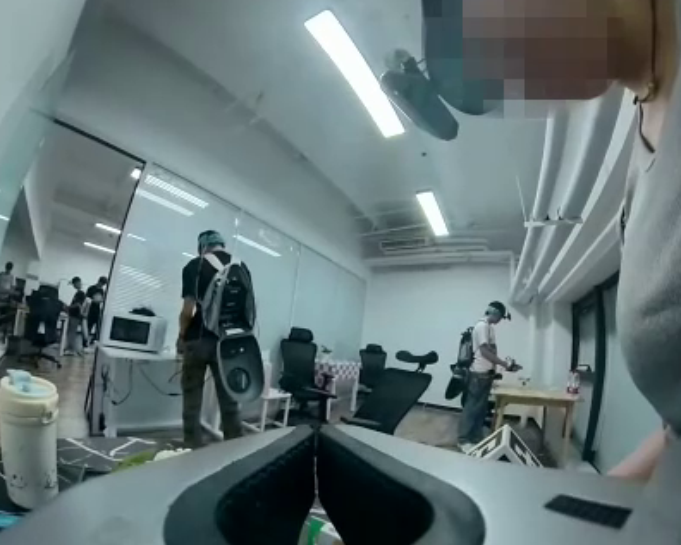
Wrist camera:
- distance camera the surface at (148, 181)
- The camera is 187.3 cm from the surface at (148, 181).
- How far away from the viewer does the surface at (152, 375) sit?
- Estimated at 145.3 cm.
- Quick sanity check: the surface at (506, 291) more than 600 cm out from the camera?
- no
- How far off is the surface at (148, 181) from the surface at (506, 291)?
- About 497.3 cm apart.
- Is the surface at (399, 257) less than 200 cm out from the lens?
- no
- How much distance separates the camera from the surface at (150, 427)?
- About 147.3 cm.
